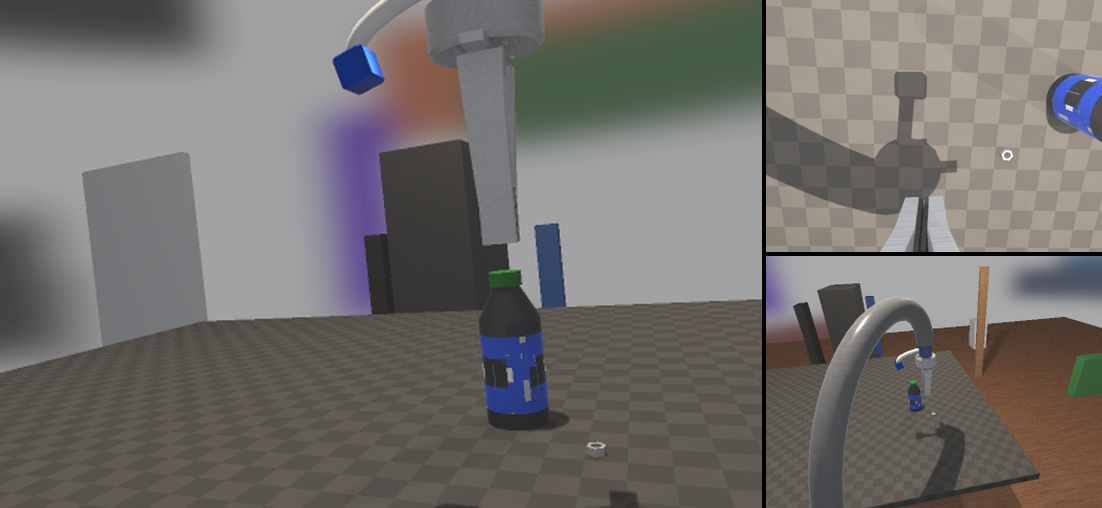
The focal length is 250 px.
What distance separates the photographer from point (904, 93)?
290mm

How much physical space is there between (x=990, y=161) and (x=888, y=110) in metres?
0.14

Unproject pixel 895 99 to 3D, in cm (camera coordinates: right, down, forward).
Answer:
(-4.6, -3.0, 29.2)

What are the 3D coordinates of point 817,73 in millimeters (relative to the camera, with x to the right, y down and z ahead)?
(-131, -59, 282)

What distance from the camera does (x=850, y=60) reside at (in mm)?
278

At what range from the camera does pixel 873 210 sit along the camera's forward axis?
0.34 meters

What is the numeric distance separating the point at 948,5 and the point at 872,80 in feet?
0.39

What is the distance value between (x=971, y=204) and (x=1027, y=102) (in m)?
0.15

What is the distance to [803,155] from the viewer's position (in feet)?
1.02

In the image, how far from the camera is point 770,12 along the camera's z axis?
0.863 ft

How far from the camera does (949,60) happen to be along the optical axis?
279 millimetres

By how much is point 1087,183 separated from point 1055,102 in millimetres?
135

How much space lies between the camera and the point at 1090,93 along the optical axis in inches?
8.62

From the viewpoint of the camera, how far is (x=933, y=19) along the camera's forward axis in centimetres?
26.7

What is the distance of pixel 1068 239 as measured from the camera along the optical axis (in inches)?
13.89

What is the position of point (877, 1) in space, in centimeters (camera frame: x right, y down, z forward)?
(-6.0, -13.2, 26.1)
